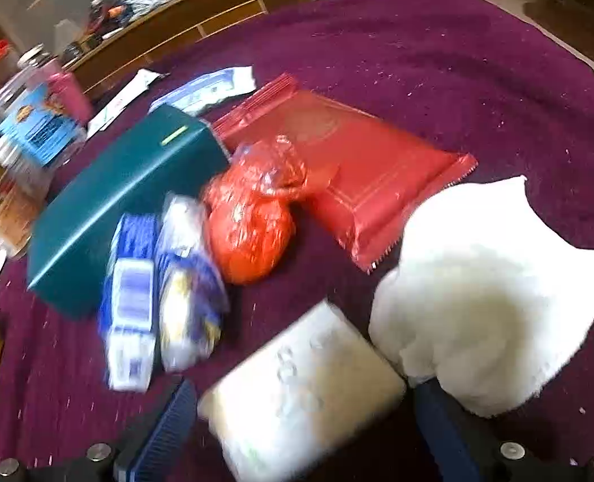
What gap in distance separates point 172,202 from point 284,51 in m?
0.291

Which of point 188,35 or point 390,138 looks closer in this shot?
point 390,138

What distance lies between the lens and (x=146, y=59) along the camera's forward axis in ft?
3.175

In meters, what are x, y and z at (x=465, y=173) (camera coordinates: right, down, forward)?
(0.082, -0.035, 0.155)

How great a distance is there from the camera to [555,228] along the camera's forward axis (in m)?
0.131

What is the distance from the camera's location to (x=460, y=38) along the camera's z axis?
271mm

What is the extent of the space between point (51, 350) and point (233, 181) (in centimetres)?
18.4

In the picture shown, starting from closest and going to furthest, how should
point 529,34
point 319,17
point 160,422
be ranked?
point 160,422 < point 529,34 < point 319,17

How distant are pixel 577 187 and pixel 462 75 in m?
0.137

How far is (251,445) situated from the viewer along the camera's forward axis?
0.099 metres

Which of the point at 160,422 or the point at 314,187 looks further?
the point at 314,187

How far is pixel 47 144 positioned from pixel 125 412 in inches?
16.77

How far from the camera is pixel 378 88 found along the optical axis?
0.248 m

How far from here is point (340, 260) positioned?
6.32 inches

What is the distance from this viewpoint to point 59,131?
15.67 inches

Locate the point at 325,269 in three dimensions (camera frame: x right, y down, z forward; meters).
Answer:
(0.013, 0.013, 0.161)

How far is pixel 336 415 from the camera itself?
3.90 inches

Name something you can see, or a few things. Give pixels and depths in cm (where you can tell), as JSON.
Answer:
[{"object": "green box", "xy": [120, 200], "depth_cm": 17.6}, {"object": "white pack", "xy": [301, 403], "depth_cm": 10.3}, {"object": "white fluffy pillow", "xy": [494, 290]}, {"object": "red bag", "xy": [364, 166], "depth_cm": 16.5}]
